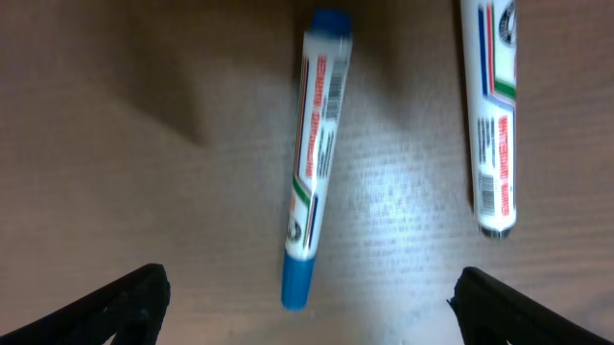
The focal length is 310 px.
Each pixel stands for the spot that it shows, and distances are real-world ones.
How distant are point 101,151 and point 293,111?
8.6 centimetres

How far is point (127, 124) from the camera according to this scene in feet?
0.417

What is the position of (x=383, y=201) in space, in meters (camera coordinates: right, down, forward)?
(0.034, 0.013, 0.143)

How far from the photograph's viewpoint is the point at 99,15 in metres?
0.107

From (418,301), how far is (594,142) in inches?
4.49

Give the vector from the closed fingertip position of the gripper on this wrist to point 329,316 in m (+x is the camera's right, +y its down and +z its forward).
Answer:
(0.013, 0.053, 0.091)

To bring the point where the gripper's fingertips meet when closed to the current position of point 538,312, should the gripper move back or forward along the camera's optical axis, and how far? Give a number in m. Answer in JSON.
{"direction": "back", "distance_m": 0.029}

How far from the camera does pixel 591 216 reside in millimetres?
144

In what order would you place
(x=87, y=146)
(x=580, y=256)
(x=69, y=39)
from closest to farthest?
(x=69, y=39), (x=87, y=146), (x=580, y=256)

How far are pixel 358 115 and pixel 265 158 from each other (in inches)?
1.68

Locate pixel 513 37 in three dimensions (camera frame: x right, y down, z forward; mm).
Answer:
(62, -41, 94)

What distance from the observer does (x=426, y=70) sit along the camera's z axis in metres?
0.113

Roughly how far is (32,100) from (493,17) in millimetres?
169

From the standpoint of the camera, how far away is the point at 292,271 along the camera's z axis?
0.150 metres

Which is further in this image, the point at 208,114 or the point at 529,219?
the point at 529,219

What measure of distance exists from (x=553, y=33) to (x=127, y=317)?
157mm

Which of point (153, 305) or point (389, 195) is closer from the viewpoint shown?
point (153, 305)

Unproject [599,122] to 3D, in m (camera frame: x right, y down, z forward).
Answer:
(0.114, -0.020, 0.121)

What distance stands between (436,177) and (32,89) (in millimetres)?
168

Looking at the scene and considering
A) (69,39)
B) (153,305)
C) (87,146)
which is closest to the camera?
(153,305)

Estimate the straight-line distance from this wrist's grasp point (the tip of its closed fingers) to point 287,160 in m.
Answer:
0.055

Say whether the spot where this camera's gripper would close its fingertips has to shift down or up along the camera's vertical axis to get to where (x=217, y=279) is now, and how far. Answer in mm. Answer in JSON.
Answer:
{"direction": "down", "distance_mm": 25}

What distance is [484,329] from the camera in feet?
0.266

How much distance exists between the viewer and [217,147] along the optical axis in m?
0.131

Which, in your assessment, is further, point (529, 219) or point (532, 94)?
point (529, 219)

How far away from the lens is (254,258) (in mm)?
163

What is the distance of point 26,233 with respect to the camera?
0.521 feet
